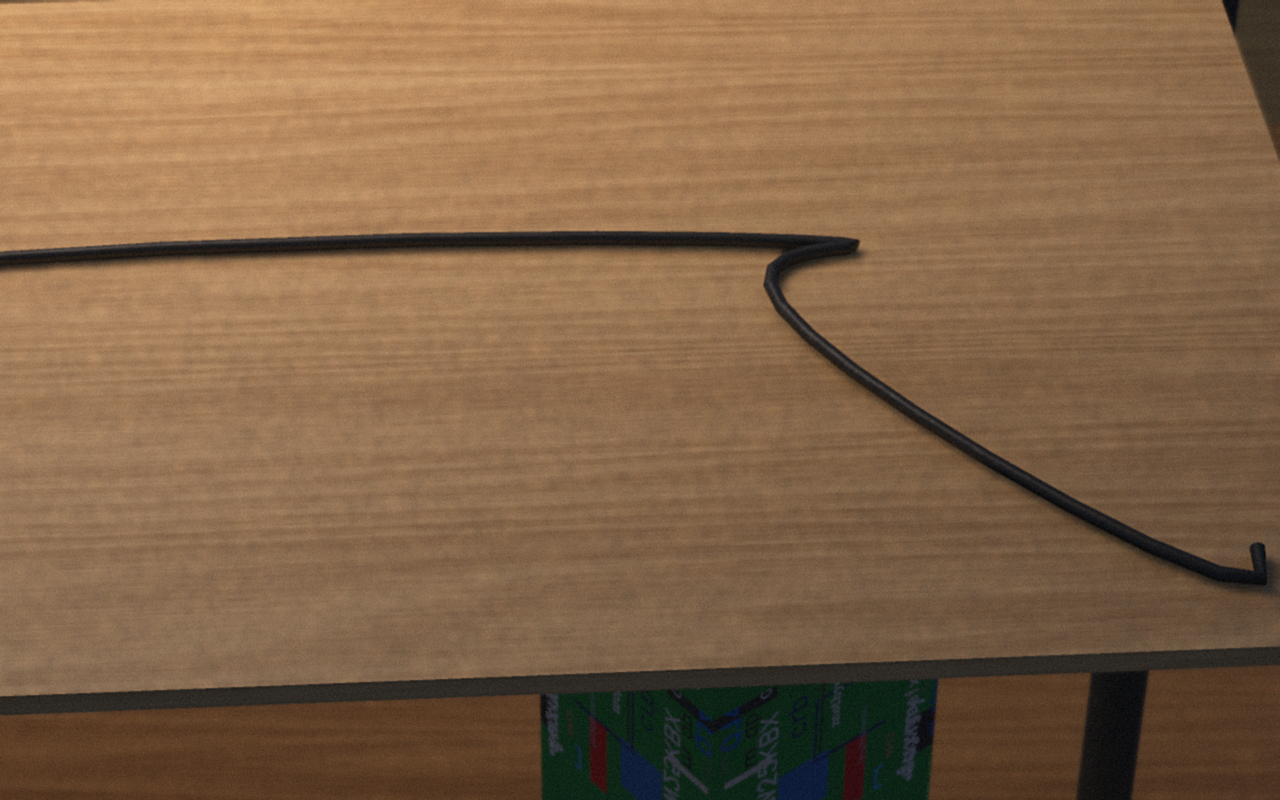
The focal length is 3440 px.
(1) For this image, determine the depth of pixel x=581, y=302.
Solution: 0.739 metres
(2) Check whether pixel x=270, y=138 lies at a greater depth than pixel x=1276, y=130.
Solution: no
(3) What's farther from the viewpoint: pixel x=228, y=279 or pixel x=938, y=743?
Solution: pixel x=938, y=743
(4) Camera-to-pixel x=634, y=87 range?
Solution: 0.804 metres
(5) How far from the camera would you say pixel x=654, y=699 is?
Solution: 0.837 metres
